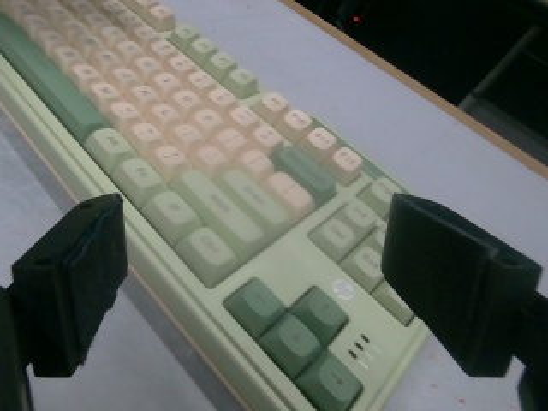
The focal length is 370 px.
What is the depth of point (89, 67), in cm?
20.9
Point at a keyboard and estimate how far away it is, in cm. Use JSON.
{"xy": [154, 124], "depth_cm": 19.8}
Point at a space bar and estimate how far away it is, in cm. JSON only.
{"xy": [72, 108], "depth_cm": 18.4}
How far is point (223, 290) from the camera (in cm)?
14.8
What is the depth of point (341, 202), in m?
0.197
